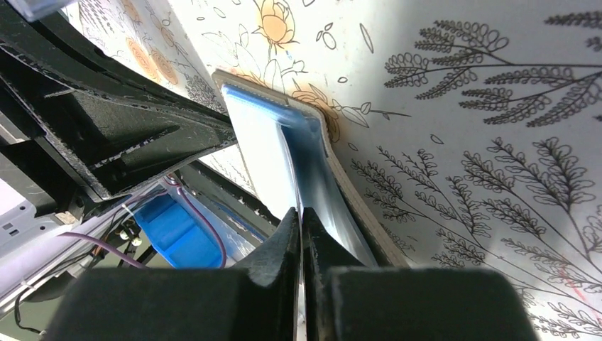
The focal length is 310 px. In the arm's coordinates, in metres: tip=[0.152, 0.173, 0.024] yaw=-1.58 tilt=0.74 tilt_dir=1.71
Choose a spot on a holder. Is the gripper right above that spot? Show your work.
Holder: at (312, 149)
Where the gripper would land: (312, 201)
Gap right in the picture ~ -0.007 m
Gap up in the picture ~ 0.029 m
Picture right, in the arm's axes = (cos(yaw), sin(yaw)) = (cos(-1.58), sin(-1.58)) = (-0.009, -1.000)
Picture up, in the arm's axes = (-sin(yaw), cos(yaw)) = (1.000, -0.009)
Move = gap right * picture right + gap up * picture up = -0.007 * (-0.009, -1.000) + 0.029 * (1.000, -0.009) = (0.029, 0.007) m
Target = tip + move = (0.152, 0.173) + (0.029, 0.007) = (0.181, 0.180) m
Distance to move = sqrt(0.029**2 + 0.007**2) = 0.030 m
Lined up (within 0.02 m)? 0.030 >= 0.02, so no
